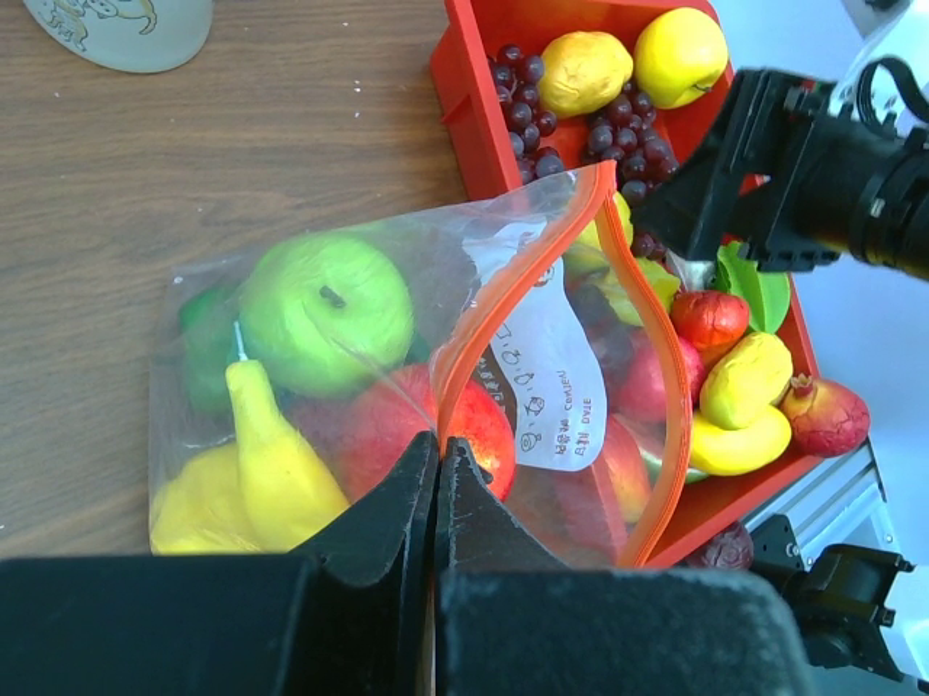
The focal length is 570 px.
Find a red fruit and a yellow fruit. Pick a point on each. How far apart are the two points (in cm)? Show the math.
Red fruit: at (831, 419), depth ≈ 46.3 cm
Yellow fruit: at (588, 64), depth ≈ 45.5 cm
Gap across the image ≈ 35.2 cm
Depth gap = 46.3 − 45.5 = 0.8 cm
Straight-line distance = √(gap across the image² + depth gap²) = √(35.2² + 0.8²) = 35.2 cm
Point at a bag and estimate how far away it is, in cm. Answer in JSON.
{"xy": [317, 348], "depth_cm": 22.6}
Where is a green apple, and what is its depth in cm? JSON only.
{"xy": [327, 319], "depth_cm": 23.0}
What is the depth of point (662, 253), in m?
0.48
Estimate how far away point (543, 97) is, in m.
0.47
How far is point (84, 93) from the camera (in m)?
0.33
